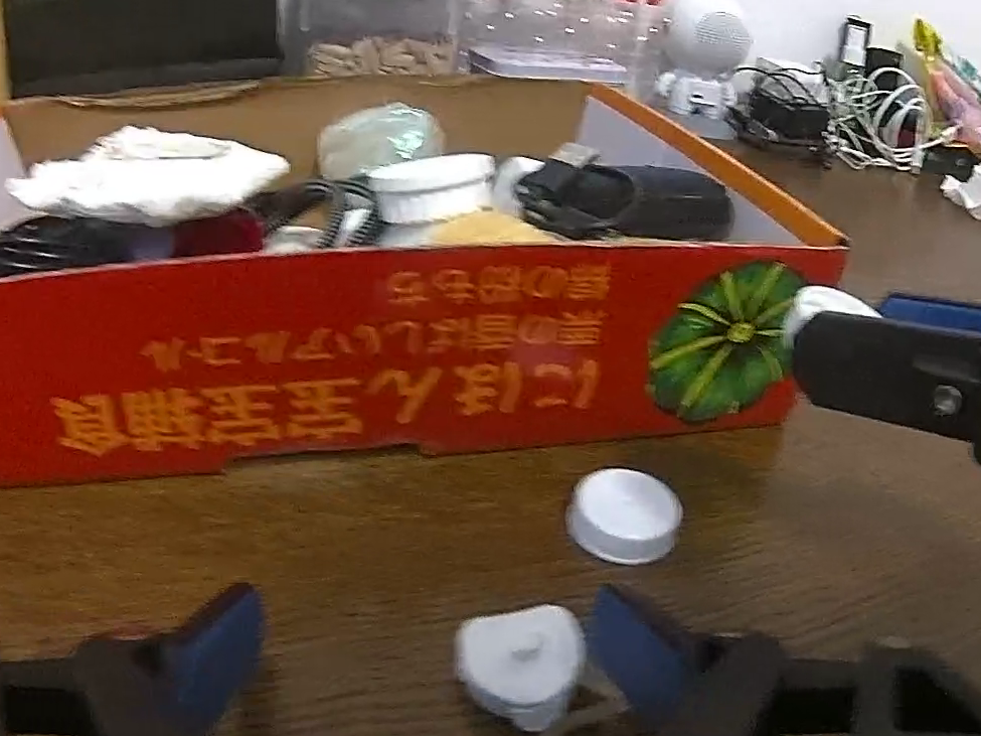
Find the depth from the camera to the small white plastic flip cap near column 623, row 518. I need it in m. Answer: I'd estimate 0.198m.
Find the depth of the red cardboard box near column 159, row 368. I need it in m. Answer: I'd estimate 0.187m.
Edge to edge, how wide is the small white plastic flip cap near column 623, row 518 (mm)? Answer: About 30mm.
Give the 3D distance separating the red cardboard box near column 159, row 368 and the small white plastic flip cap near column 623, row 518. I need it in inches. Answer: I get 5.1in.
